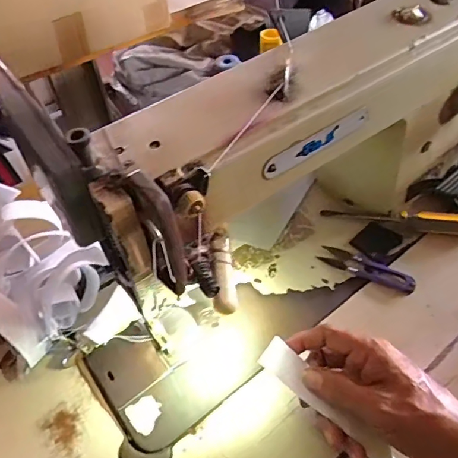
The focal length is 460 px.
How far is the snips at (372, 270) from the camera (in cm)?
47.3
